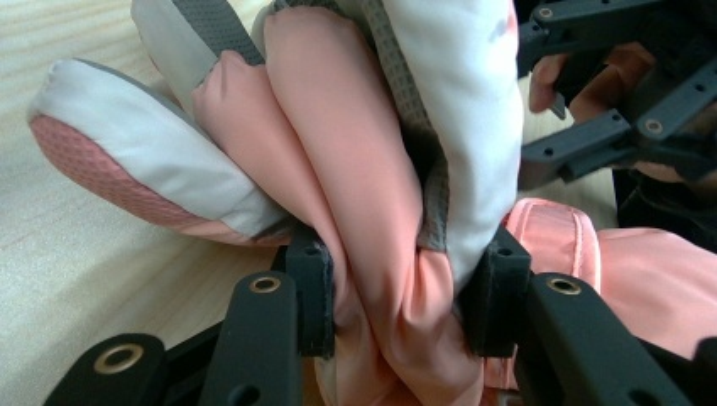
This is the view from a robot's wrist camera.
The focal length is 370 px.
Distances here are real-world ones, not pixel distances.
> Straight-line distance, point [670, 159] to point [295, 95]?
A string stretched from point [670, 159] to point [295, 95] would measure 5.2 inches.
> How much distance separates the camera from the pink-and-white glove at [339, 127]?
The pink-and-white glove at [339, 127] appears at a camera distance of 2.9 inches.
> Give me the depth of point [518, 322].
The estimated depth of point [518, 322] from the camera is 3.0 inches.
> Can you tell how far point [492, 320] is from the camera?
The z-distance from the camera to point [492, 320] is 3.1 inches.
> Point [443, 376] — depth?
The depth of point [443, 376] is 3.2 inches.
